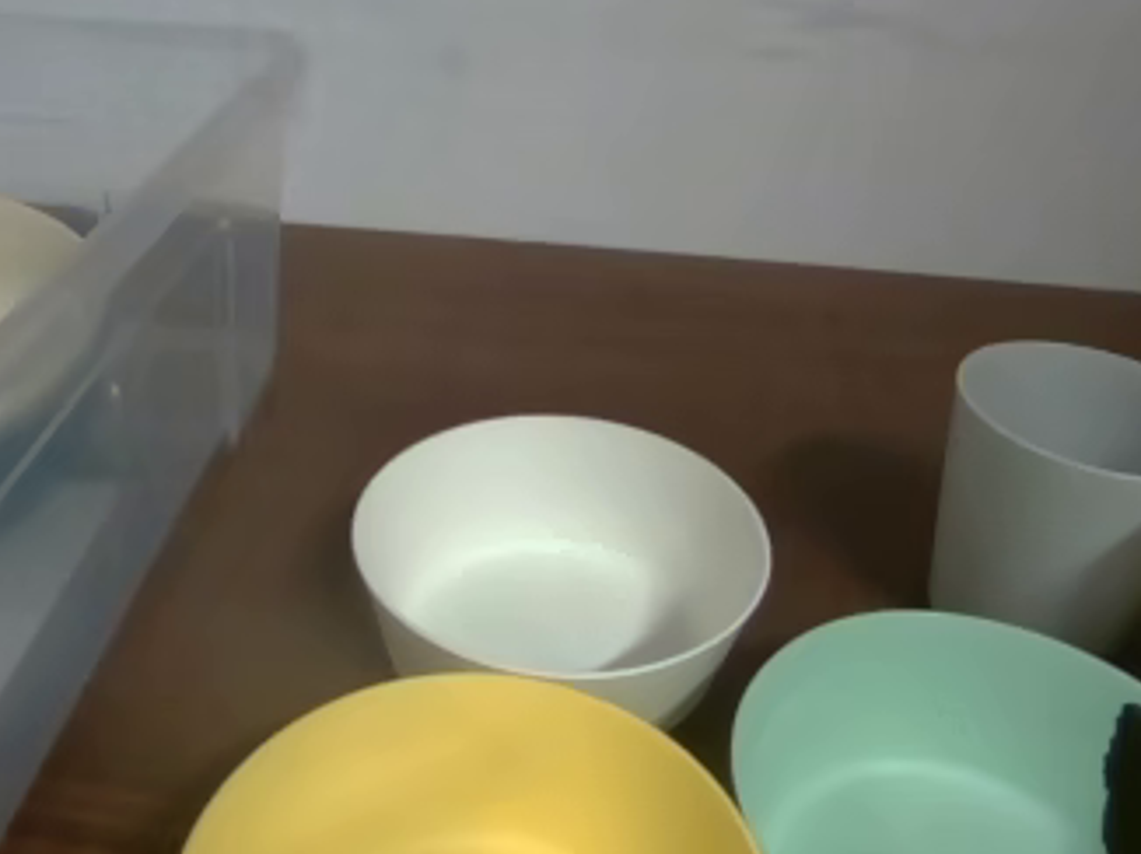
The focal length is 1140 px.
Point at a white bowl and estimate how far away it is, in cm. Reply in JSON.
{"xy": [561, 540], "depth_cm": 38.1}
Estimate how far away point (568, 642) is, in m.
0.35
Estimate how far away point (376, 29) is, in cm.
57.7
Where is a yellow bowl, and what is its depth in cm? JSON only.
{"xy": [467, 841], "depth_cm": 27.9}
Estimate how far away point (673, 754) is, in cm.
25.4
